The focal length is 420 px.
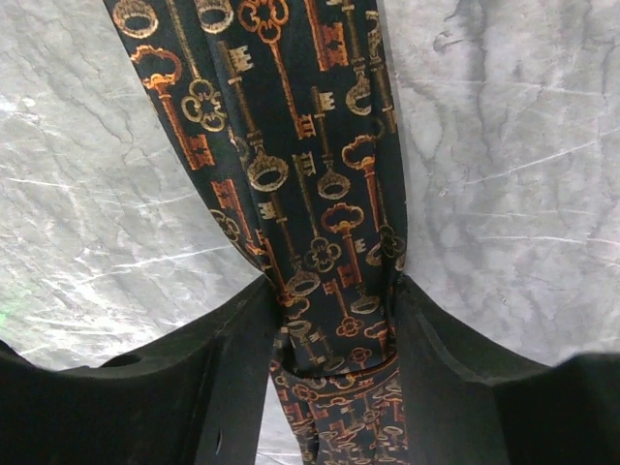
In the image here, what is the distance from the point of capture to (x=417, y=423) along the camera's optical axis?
9.2cm

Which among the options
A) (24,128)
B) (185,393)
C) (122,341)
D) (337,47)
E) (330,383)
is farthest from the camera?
(122,341)

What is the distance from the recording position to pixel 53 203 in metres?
0.137

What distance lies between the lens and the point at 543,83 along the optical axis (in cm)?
9.5

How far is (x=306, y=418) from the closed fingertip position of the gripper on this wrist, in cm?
6.6

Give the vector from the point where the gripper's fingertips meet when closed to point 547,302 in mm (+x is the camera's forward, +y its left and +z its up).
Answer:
(2, -81, -9)

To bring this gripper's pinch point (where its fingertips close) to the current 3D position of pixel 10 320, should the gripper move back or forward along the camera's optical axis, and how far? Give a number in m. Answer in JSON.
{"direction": "forward", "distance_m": 0.035}

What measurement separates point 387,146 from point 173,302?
0.106 metres

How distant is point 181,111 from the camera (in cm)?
10.6

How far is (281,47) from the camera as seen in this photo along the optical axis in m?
0.093

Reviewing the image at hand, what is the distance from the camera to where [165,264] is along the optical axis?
0.499 ft

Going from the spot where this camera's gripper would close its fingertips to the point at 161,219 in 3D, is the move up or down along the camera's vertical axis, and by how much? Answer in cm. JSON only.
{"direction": "up", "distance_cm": 2.2}

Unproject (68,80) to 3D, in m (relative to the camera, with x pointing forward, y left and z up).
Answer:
(0.107, 0.058, 0.037)

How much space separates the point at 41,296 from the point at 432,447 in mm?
158

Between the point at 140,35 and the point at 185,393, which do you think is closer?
the point at 185,393

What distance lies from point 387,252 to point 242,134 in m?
0.056

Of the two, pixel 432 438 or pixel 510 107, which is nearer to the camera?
pixel 432 438

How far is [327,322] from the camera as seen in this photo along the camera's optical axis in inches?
5.65

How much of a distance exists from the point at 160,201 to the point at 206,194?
1.9cm

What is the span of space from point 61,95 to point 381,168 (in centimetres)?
8.3

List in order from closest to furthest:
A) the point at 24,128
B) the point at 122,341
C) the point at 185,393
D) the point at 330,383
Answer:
the point at 185,393, the point at 24,128, the point at 330,383, the point at 122,341

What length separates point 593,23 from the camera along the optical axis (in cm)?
8.5

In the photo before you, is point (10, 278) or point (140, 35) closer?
point (140, 35)

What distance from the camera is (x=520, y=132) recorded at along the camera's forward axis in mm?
105

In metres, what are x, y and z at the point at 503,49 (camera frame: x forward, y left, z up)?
(0.091, -0.044, 0.042)

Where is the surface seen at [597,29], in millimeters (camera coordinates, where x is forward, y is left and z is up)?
(86, -63, 45)
